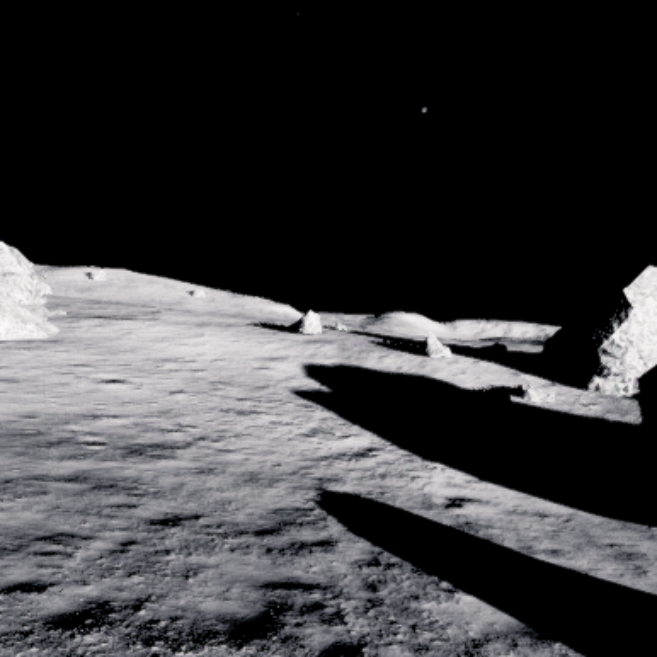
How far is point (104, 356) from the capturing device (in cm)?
2776

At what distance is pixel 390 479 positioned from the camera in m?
17.4

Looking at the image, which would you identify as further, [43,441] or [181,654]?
[43,441]

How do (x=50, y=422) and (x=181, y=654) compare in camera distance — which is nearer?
(x=181, y=654)

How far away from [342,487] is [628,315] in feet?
82.9

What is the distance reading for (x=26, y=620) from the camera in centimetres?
567

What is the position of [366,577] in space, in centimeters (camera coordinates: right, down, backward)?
(61, 431, -934)

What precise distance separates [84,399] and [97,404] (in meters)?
0.81

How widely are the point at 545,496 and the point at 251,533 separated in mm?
12013

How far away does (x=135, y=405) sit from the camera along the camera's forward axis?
2015cm

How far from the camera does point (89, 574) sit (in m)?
7.22

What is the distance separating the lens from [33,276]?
134 ft

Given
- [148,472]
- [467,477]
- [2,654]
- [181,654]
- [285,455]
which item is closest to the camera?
[2,654]

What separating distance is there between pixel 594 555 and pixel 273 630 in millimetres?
9474

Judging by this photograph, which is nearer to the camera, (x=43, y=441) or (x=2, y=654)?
(x=2, y=654)

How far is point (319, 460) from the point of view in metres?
18.0

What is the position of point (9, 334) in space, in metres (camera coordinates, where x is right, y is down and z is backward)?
(-17.98, 0.37, -28.37)

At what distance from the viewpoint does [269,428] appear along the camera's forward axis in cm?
2099

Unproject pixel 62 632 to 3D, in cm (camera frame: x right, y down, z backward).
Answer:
(-300, 343, -560)

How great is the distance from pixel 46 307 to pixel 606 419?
37.6m

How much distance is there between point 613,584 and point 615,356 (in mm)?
25008

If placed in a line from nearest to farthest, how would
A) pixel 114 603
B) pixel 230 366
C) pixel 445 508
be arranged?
1. pixel 114 603
2. pixel 445 508
3. pixel 230 366

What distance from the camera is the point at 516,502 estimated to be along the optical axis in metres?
17.3
